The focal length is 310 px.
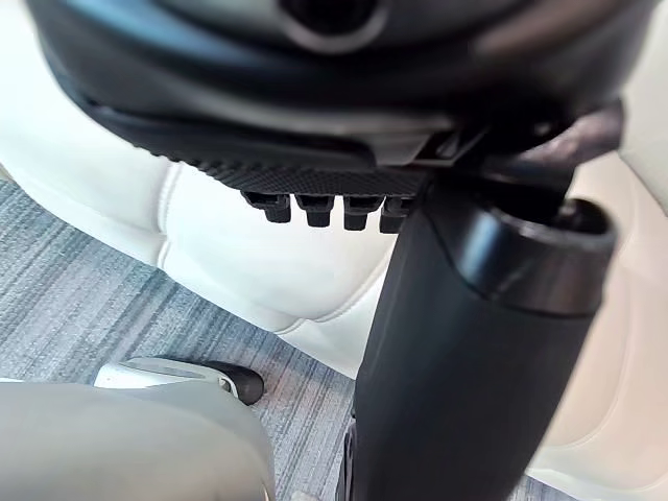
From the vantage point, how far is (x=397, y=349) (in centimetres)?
6.1

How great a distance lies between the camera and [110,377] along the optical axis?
0.48m

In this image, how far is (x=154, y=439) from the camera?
0.18 meters

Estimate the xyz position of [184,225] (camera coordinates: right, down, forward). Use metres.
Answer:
(-0.137, -0.035, 0.261)

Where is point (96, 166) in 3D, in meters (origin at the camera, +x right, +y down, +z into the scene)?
(-0.186, -0.075, 0.230)

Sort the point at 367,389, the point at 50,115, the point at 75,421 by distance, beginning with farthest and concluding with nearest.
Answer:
the point at 50,115 > the point at 75,421 > the point at 367,389

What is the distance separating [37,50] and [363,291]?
28.5 centimetres

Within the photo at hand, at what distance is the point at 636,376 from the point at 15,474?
0.56 meters

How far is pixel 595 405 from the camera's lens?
0.37 meters

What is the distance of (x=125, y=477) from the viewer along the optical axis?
6.02 inches

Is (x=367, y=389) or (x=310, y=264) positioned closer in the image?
(x=367, y=389)

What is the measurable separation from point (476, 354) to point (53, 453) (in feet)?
0.64

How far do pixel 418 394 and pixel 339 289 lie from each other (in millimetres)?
229

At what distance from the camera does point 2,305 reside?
0.48 m

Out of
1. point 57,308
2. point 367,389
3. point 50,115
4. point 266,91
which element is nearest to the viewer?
point 266,91

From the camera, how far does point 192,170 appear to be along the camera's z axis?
228 millimetres

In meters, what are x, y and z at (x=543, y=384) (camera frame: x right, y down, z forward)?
(0.033, 0.020, 0.052)

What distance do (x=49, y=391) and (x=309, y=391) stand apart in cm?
48.3

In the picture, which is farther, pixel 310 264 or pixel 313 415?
pixel 313 415

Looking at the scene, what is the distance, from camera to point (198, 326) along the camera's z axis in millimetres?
566

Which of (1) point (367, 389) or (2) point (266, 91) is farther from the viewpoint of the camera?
(1) point (367, 389)

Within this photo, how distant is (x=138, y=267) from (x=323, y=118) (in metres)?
0.63

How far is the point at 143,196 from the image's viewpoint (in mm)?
245
